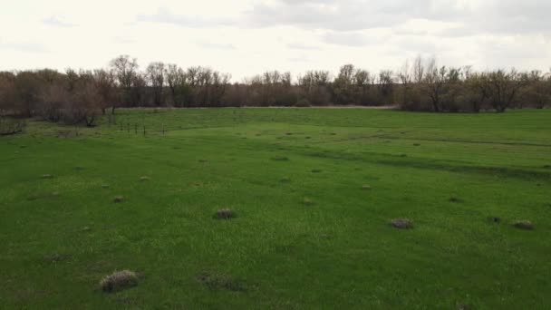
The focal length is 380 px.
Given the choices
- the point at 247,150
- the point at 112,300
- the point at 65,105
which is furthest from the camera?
the point at 65,105

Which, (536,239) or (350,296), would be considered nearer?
(350,296)

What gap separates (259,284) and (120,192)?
13.9 metres

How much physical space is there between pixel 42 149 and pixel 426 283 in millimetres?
44453

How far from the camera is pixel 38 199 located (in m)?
20.0

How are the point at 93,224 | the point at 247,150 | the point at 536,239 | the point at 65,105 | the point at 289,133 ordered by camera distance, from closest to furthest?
the point at 536,239 < the point at 93,224 < the point at 247,150 < the point at 289,133 < the point at 65,105

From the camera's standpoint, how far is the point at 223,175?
26.4 m

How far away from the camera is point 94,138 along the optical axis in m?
53.7

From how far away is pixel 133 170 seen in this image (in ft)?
92.9

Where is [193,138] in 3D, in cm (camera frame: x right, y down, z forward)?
(-1167, -239, 5347)

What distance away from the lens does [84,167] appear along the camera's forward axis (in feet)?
99.2

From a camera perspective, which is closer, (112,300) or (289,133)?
(112,300)

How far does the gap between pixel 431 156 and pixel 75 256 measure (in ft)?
97.0

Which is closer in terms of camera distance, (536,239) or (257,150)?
(536,239)

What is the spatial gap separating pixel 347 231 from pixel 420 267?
364 cm

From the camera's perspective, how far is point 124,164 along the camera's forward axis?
31.3m

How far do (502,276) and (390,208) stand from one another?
23.6 ft

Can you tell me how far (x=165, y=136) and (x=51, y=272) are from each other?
153ft

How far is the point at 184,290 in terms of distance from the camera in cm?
986

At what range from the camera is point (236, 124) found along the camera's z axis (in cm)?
7925

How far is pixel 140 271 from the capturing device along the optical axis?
11.1m

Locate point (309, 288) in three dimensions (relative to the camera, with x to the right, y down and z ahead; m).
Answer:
(0.89, 3.51, 9.88)

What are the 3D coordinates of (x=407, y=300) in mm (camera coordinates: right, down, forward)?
(3227, 3559, 9195)
